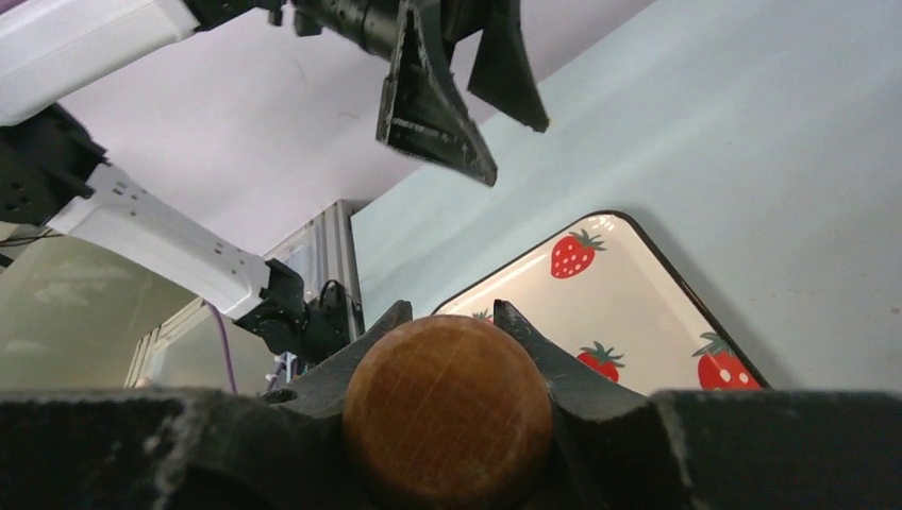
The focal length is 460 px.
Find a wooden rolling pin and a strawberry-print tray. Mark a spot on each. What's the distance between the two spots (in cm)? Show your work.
Wooden rolling pin: at (446, 432), depth ≈ 8.0 cm
Strawberry-print tray: at (593, 286), depth ≈ 46.2 cm
Offset in the image plane ≈ 14.1 cm
Depth offset = 46.2 - 8.0 = 38.2 cm
Straight-line distance = √(offset in the image plane² + depth offset²) = √(14.1² + 38.2²) = 40.7 cm
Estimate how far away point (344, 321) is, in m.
0.630
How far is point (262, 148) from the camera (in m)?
0.756
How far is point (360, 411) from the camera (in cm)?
8.2
